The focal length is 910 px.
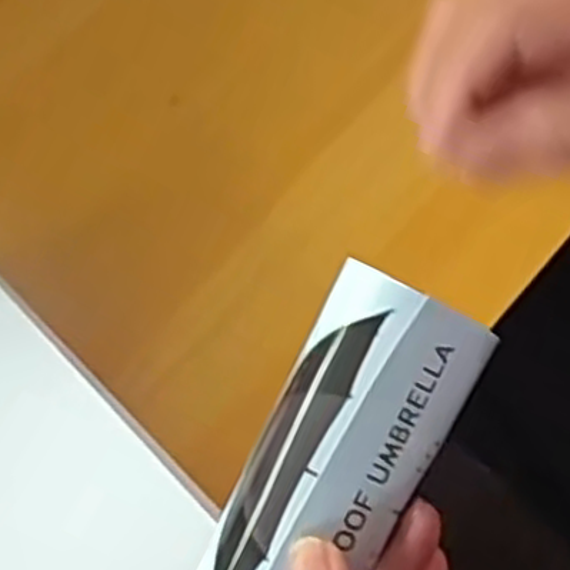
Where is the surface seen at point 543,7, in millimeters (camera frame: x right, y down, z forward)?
(72, -77, 244)

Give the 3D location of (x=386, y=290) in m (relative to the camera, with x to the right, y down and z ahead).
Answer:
(0.030, 0.002, 0.266)

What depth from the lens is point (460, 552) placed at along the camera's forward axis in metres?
0.529

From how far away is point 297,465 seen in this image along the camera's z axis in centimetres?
26.6

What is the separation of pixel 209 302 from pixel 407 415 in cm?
19.6

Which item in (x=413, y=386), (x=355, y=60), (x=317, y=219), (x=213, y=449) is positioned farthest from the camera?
(x=355, y=60)

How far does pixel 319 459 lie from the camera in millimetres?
266

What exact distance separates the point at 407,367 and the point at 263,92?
0.900 feet

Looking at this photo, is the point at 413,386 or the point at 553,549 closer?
the point at 413,386

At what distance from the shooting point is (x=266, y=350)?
0.430 m

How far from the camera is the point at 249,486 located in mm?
270

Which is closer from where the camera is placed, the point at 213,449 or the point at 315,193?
the point at 213,449

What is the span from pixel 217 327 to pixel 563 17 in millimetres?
244

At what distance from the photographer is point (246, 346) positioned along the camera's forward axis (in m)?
0.433

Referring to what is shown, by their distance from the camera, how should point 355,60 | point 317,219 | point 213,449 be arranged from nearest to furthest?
1. point 213,449
2. point 317,219
3. point 355,60

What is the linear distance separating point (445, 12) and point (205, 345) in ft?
0.737

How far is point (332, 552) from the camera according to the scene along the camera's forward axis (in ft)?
0.856

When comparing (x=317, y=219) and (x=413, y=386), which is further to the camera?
(x=317, y=219)

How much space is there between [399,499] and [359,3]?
0.333 m

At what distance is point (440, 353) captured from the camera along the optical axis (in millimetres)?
268

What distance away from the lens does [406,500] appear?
0.275 metres

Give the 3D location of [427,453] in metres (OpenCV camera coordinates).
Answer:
(0.042, 0.049, 0.275)
